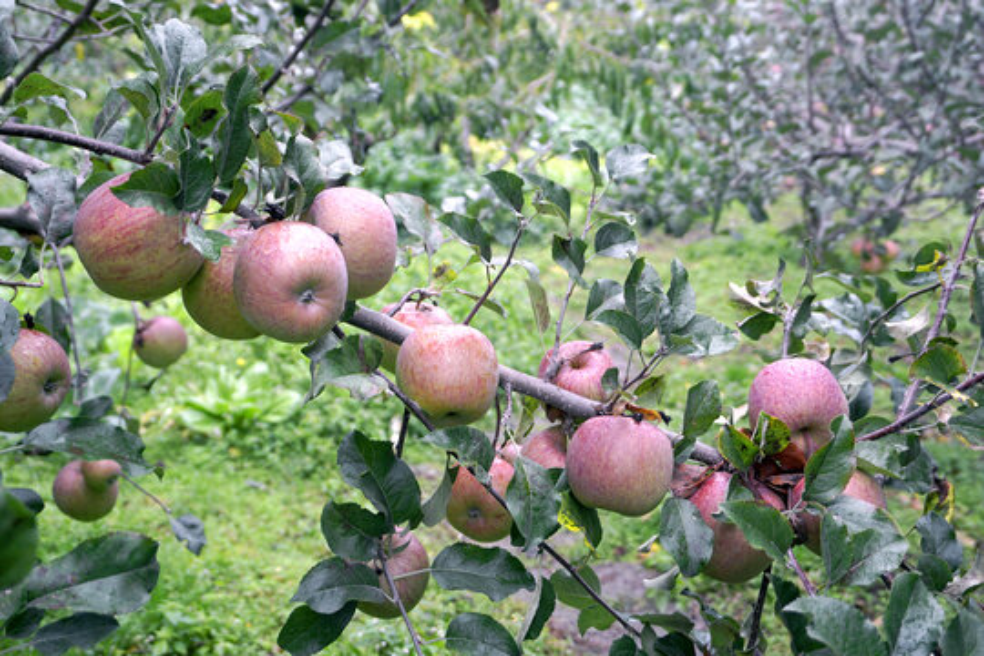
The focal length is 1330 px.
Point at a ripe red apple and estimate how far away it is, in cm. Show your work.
Position in the image: (132, 246)
Endpoints: (79, 210), (186, 281)
Apparent span = √((186 - 79)² + (281 - 210)²) = 128 px
Actual span ≈ 7.9 cm
Depth = focal length × actual span / apparent span = 1330 × 7.9 / 128 = 82.1 cm
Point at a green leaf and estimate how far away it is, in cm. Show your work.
Position in the image: (97, 576)
Endpoints: (24, 593), (155, 562)
Apparent span = √((155 - 24)² + (593 - 562)²) = 135 px
Actual span ≈ 7.6 cm
Depth = focal length × actual span / apparent span = 1330 × 7.6 / 135 = 74.9 cm
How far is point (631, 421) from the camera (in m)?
0.899
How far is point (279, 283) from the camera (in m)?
0.793
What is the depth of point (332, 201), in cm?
86.2
